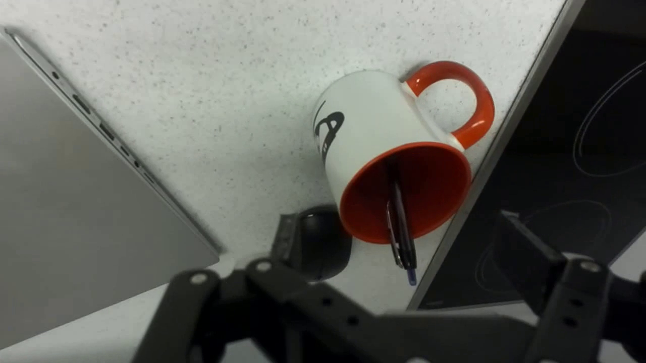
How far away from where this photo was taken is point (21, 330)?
35.5 cm

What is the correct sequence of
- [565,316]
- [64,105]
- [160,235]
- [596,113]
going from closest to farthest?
[565,316]
[64,105]
[160,235]
[596,113]

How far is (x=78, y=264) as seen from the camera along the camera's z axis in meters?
0.315

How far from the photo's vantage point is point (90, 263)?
31.7cm

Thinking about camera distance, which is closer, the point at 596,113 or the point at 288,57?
the point at 288,57

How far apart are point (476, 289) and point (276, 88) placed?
0.414 m

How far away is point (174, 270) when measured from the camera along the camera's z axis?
1.131 ft

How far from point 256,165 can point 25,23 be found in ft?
0.552

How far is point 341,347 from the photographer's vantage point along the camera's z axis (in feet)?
0.259

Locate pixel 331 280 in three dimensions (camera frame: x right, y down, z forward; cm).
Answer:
(0.8, 11.7, 44.2)

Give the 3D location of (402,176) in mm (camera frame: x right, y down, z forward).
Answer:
(59, -5, 278)

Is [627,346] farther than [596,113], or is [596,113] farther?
[596,113]

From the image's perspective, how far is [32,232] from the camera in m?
0.282

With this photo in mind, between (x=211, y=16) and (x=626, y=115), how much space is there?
382 mm

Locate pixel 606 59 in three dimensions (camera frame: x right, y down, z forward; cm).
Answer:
(23.4, -10.3, 30.8)

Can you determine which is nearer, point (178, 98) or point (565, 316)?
point (565, 316)

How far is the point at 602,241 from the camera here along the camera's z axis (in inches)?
19.80

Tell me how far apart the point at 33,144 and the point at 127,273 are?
0.143 m

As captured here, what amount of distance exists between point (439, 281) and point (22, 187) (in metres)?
0.445

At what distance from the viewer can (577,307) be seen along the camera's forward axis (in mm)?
89

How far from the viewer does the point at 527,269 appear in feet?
0.444

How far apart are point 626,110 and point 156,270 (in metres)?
0.464

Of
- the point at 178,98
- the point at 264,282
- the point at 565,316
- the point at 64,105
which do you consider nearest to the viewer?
the point at 565,316
